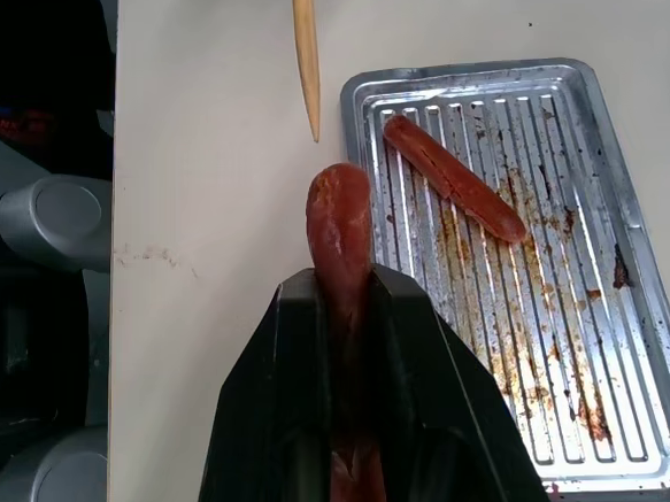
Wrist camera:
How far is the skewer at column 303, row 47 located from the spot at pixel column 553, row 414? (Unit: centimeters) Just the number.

18.9

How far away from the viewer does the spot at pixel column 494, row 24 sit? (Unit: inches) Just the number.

10.8

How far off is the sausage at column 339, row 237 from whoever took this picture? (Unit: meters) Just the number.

0.088

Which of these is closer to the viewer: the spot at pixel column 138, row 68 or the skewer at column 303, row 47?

skewer at column 303, row 47

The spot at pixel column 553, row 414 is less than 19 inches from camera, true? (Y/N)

Y

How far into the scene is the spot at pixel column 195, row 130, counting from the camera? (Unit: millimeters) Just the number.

275

